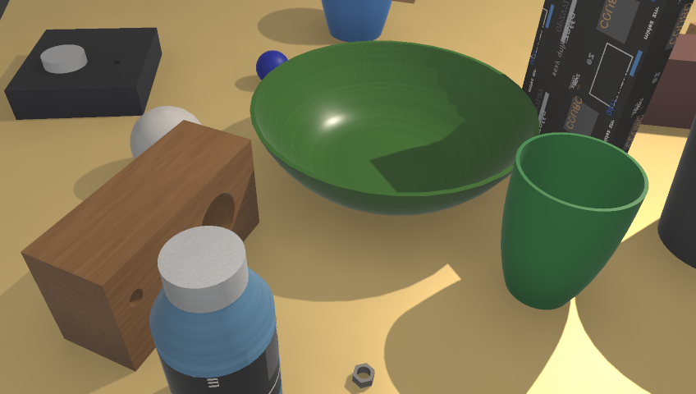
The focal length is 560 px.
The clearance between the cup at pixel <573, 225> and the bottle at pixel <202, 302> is 12.4 centimeters.
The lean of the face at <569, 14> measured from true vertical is 0 degrees.
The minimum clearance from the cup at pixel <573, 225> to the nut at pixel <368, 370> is 8.9 centimeters.
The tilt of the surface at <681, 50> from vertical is 90 degrees.
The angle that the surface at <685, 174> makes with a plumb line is 7 degrees.
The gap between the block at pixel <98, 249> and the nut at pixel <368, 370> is 9.5 centimeters.
